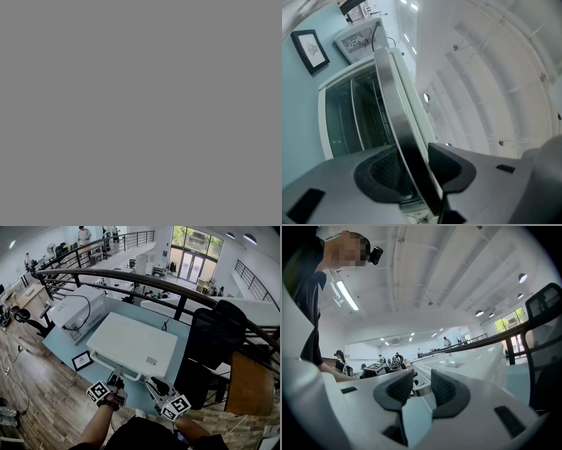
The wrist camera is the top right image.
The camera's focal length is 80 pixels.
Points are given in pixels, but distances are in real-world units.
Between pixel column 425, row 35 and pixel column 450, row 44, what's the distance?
1.25 m
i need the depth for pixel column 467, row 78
3.04 m
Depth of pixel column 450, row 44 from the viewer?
2.71 m
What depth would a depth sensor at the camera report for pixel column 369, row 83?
0.18 m
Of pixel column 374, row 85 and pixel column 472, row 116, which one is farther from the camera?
pixel column 472, row 116
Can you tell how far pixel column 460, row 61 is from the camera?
2.88 m
